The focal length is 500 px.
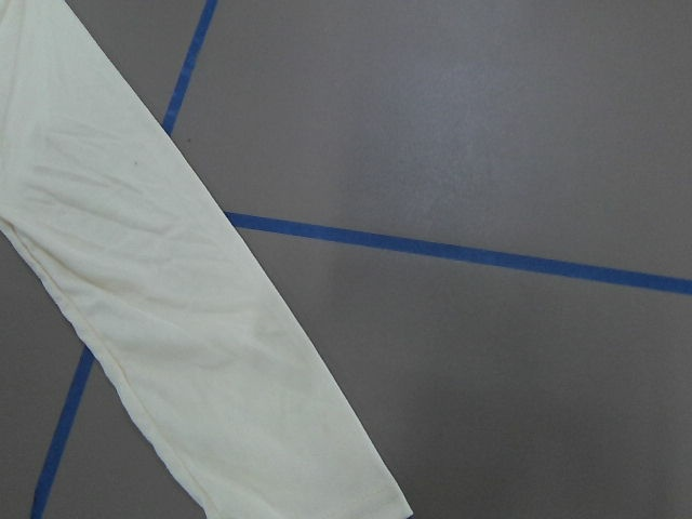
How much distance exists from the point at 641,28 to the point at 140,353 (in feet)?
1.401

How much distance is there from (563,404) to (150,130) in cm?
34.3

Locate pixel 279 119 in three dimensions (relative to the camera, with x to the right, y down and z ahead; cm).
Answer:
(-5.1, -10.3, 37.2)

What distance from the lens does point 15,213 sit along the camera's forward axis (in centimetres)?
36.6

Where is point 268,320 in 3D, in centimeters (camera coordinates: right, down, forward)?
(-5.1, 4.1, 32.6)

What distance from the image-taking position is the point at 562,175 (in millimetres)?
341

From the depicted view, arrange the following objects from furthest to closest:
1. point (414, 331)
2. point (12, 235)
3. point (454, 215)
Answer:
point (12, 235), point (454, 215), point (414, 331)

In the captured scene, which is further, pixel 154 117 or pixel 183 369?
pixel 154 117

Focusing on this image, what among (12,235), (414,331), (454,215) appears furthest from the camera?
(12,235)

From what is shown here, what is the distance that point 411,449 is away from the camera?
0.297 metres

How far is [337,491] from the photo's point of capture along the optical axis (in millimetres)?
292

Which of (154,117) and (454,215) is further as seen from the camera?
(154,117)

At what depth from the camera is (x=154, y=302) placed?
0.336m

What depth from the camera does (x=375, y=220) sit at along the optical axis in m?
0.342

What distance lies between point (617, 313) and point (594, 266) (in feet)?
0.105

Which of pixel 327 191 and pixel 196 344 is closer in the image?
pixel 196 344

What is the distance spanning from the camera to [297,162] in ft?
1.182

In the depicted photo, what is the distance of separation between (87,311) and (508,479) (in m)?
0.288

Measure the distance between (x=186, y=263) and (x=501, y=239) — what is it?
21.3 centimetres

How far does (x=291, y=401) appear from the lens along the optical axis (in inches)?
12.20

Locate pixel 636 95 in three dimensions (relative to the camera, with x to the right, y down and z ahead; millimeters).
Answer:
(206, -116, 355)

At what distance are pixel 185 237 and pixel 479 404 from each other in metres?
0.224

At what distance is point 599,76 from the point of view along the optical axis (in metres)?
0.362
